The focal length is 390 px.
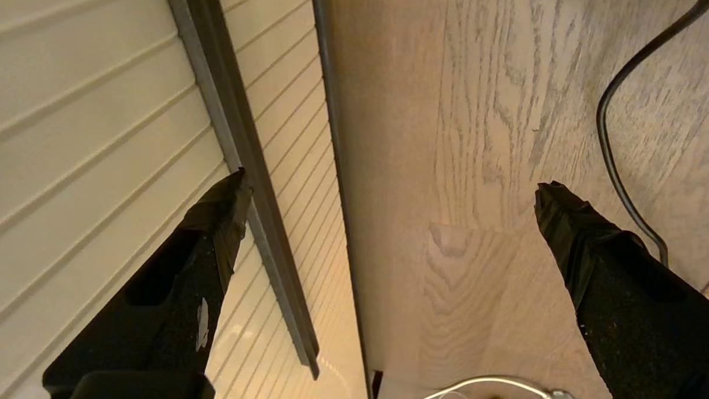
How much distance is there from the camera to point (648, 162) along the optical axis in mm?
408

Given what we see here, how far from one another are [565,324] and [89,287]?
0.660m

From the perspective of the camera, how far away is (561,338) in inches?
24.96

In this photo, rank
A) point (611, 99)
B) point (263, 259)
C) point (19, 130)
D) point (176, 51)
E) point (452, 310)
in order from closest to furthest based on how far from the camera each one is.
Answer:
point (19, 130), point (176, 51), point (263, 259), point (611, 99), point (452, 310)

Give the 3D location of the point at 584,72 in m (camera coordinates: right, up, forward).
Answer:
(0.222, 0.123, 0.372)

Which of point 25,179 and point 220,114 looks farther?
point 220,114

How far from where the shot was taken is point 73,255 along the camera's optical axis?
0.133 metres

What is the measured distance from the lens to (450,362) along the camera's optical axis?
78.5cm

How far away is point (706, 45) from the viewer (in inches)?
13.03

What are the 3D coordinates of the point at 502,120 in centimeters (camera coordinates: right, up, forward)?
(16.2, 8.8, 42.7)

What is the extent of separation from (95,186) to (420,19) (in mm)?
342

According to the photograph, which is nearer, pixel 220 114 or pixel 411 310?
pixel 220 114

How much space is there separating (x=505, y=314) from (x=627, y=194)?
31.2 centimetres

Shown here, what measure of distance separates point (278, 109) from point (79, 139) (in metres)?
0.150

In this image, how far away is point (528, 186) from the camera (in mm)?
470

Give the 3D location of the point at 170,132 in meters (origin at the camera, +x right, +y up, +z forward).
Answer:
(-0.080, 0.029, 0.168)

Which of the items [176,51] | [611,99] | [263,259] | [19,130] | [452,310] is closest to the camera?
[19,130]

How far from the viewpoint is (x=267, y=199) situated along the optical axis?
0.741 feet

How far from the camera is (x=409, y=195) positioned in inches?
21.08

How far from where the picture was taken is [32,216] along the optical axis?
0.389ft

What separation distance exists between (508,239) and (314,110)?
0.347 meters

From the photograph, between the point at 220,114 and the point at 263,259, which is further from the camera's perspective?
the point at 263,259

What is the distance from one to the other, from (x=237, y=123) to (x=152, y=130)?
0.040m
